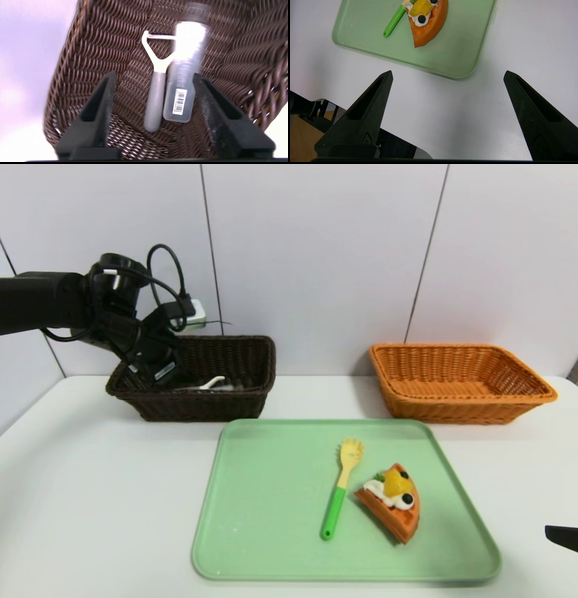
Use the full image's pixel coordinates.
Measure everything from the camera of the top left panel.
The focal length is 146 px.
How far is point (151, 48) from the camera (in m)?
0.222
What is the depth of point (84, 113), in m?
0.087
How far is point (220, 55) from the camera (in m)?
0.182
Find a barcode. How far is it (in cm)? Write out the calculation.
Pixel: (180, 98)
Opposite edges: (177, 114), (181, 89)
Span in the image = sqrt((181 - 177)^2 + (114 - 89)^2) = 25 px
Physical span: about 3.3 cm
Depth = focal length * physical span / span in the image = 146 * 3.3 / 25 = 19.3 cm
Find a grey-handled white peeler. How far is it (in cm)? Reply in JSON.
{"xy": [155, 90], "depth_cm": 20.0}
